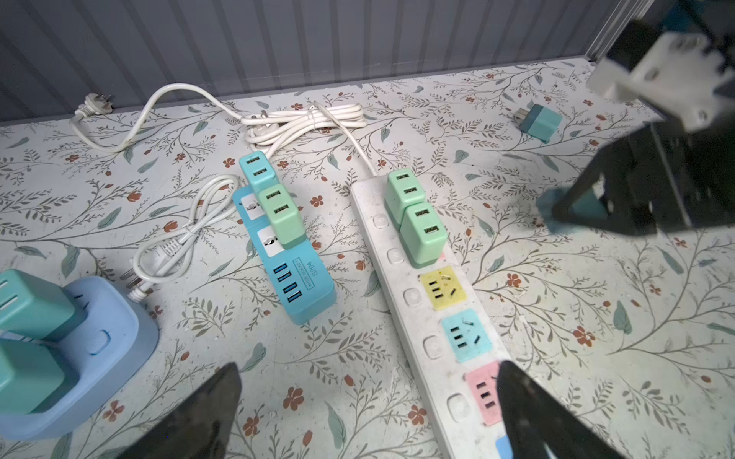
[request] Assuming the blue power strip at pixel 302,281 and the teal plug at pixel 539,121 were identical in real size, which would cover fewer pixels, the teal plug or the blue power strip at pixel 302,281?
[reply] the teal plug
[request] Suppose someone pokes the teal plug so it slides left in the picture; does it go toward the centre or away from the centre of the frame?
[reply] toward the centre
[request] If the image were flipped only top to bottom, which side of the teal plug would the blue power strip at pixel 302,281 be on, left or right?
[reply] left
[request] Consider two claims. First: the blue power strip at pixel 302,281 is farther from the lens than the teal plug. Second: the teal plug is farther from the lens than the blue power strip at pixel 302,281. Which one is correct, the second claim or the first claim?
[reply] the second claim
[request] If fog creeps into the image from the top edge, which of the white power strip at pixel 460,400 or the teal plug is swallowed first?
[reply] the teal plug
